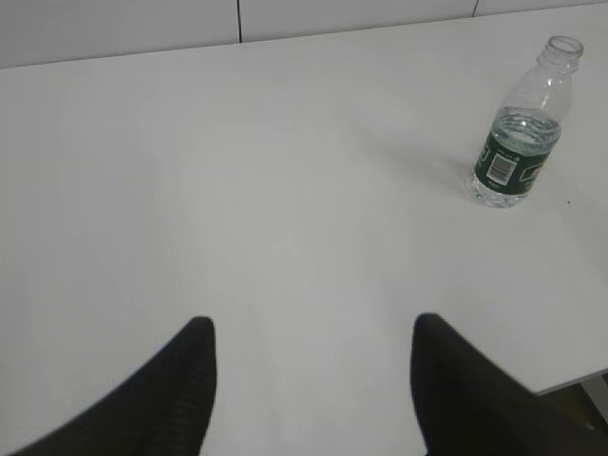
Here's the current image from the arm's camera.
Question: Looking at this photo, what's the depth of the spot at pixel (121, 21) (centimeters)?
Answer: 62

Question: If I drew a straight line from the spot at pixel (360, 121) to the spot at pixel (315, 38), how long would it be (centimeters)?
Answer: 21

Question: Estimate the distance between the camera and the spot at pixel (179, 14). Measure in centimeters.
Answer: 64

Question: If you stretched a string from the spot at pixel (395, 271) straight to the spot at pixel (121, 21), how long would it be (centimeters)?
Answer: 49

